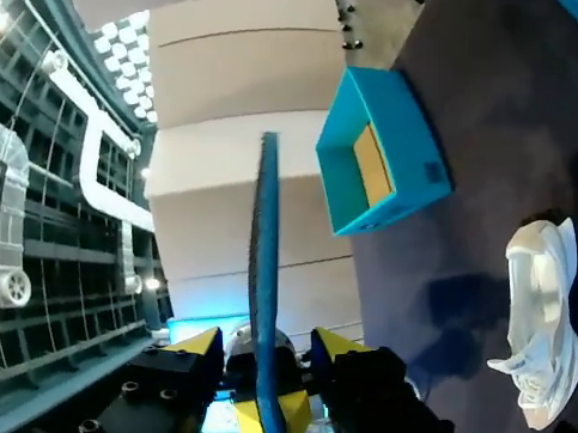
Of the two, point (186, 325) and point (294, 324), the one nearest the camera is point (186, 325).
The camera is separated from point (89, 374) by 3.24 m.
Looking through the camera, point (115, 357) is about 4.32 m away.
